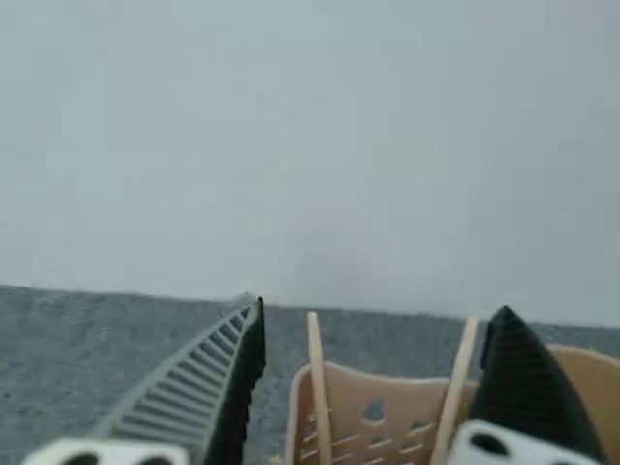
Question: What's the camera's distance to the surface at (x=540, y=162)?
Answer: roughly 37.7 cm

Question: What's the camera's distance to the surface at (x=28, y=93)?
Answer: roughly 32.5 cm

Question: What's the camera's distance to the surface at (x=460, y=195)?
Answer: roughly 39.7 cm

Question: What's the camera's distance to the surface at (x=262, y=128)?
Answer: roughly 35.4 cm

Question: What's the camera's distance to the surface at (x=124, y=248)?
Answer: roughly 40.7 cm

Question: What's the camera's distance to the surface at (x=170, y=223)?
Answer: roughly 39.5 cm

